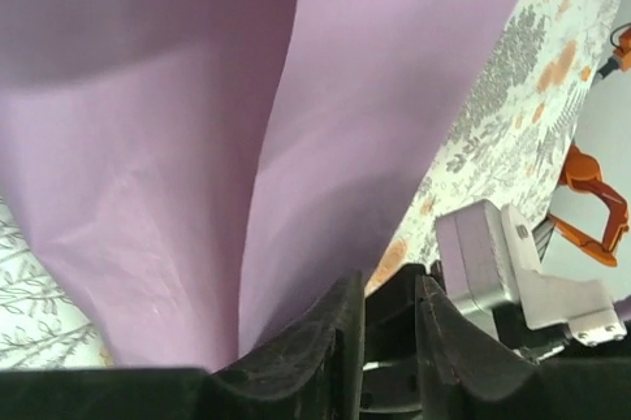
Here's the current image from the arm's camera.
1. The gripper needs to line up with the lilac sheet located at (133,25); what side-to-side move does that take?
Left: 3.0 in
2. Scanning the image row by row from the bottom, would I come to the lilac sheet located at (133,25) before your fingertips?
No
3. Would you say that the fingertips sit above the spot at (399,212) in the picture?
No
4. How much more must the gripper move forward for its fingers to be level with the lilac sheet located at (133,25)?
2.2 in
